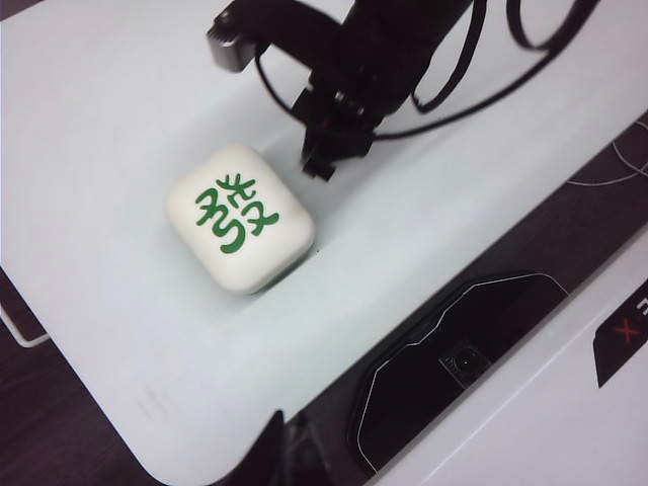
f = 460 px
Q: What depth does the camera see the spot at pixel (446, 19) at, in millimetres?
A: 248 millimetres
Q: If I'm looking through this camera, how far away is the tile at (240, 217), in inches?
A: 13.9 inches
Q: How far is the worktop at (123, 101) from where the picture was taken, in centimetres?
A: 43.7 centimetres
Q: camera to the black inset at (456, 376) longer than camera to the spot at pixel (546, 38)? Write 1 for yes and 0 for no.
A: 1
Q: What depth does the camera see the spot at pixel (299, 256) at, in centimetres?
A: 37.5 centimetres
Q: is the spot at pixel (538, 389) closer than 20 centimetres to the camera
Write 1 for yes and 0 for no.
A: 0
